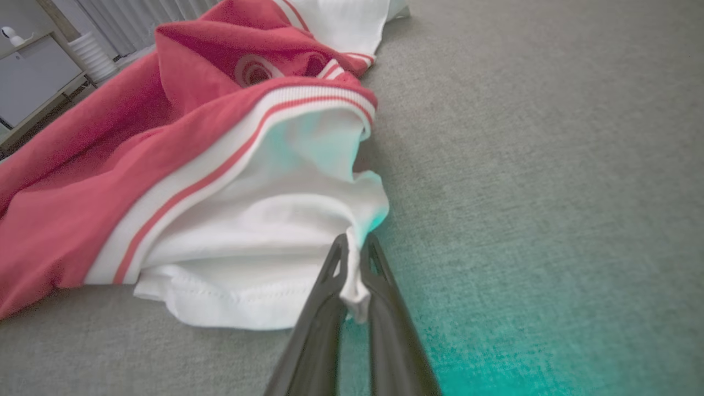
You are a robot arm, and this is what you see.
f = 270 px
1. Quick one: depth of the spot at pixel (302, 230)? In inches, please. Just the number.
4.1
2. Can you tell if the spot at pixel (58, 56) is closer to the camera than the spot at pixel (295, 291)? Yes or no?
No.
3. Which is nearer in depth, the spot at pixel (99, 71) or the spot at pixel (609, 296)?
spot at pixel (609, 296)
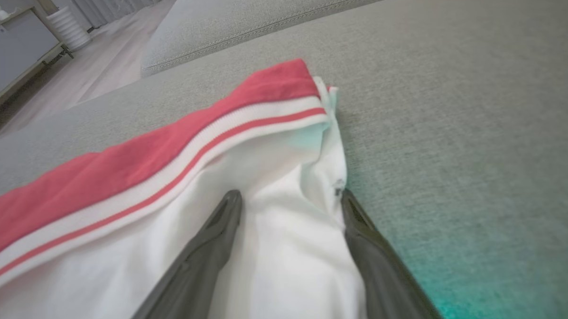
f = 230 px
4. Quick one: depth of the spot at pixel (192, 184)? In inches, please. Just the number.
3.7
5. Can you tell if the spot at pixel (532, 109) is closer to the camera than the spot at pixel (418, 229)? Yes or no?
No.
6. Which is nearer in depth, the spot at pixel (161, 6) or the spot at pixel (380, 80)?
spot at pixel (380, 80)
